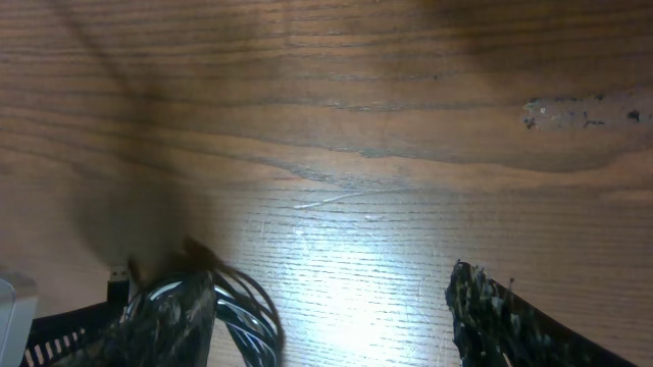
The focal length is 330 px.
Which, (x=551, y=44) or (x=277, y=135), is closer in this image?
(x=551, y=44)

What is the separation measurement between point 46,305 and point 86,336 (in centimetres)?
13.4

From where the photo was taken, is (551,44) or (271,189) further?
(271,189)

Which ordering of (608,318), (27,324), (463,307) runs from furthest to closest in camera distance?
1. (608,318)
2. (27,324)
3. (463,307)

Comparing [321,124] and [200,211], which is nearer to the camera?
[321,124]

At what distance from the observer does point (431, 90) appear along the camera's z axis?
0.179 metres

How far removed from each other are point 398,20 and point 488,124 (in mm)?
73

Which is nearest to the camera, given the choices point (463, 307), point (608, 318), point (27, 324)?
point (463, 307)

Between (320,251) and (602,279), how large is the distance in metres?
0.159

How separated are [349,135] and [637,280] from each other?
173mm

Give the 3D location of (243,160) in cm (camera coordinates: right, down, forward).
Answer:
(-5.2, -1.4, 21.6)

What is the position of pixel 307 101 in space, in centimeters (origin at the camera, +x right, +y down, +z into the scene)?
(-0.9, -4.8, 19.7)

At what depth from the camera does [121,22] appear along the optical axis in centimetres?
21.5

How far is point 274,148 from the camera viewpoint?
0.209 metres

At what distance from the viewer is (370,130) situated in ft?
0.630

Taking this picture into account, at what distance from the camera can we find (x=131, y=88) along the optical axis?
224 mm

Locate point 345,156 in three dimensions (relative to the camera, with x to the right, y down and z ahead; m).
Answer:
(0.013, -0.015, 0.199)

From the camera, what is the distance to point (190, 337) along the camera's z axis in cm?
8.4

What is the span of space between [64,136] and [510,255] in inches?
12.50

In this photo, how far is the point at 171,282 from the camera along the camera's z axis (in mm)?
251

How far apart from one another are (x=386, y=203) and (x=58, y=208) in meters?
0.261

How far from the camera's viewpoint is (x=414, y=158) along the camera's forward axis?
190 mm

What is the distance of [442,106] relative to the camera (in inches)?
7.07
